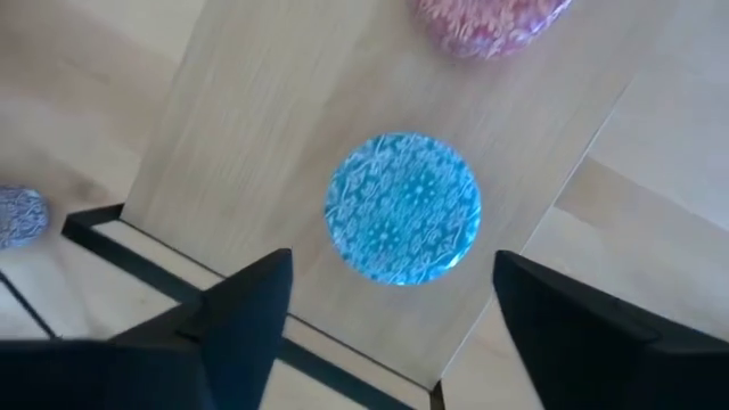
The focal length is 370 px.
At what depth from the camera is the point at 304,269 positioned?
193 millimetres

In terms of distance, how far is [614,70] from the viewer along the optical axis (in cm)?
15.9

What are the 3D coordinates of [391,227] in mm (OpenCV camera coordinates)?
(11, 9, 145)

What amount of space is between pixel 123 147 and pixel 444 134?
325 millimetres

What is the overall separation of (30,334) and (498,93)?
528mm

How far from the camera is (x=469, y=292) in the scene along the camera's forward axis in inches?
7.20

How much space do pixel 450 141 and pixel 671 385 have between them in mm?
132

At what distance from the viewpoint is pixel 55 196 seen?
1.217 feet

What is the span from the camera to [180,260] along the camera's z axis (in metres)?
0.20

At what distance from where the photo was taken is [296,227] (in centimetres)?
19.0

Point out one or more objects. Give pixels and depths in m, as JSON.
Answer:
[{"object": "pink disc", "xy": [490, 24], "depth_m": 0.128}, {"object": "blue patterned disc", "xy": [401, 207], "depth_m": 0.144}]

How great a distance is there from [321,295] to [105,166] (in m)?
0.30

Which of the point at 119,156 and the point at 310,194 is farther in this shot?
the point at 119,156

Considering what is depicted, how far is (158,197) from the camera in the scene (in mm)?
198

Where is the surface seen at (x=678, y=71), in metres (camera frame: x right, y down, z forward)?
(0.243, -0.102, 0.283)

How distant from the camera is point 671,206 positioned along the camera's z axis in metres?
0.30

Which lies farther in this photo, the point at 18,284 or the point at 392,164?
the point at 18,284

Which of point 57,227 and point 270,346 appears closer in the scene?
point 270,346
